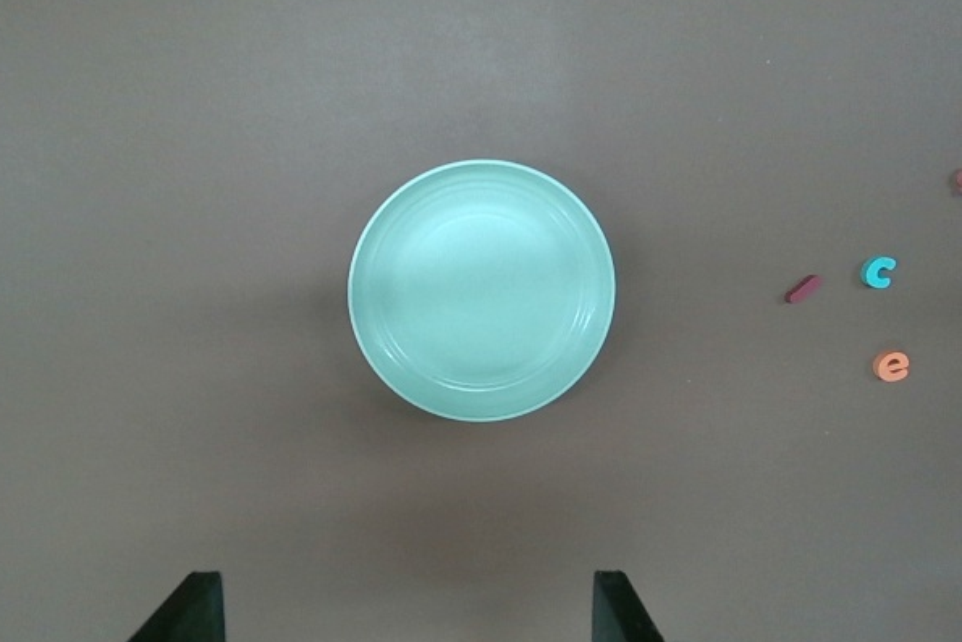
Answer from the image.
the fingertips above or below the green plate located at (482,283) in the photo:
below
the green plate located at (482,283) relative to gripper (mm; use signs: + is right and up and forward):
35, 83, 327
